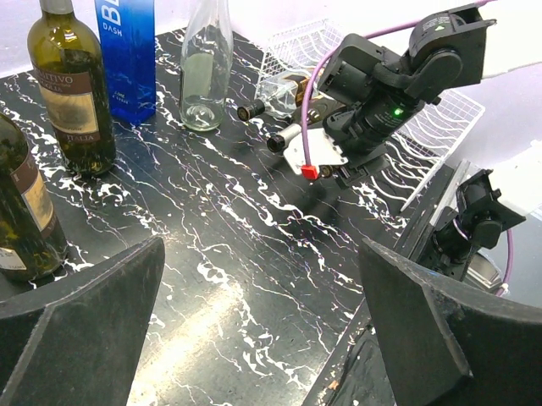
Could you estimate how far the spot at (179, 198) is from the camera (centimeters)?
50.4

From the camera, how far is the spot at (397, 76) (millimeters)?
349

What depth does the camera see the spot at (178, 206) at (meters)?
0.495

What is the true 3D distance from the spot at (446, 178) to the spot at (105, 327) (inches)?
29.6

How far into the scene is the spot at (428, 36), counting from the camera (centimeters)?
32.6

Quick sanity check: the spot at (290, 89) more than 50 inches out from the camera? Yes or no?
no

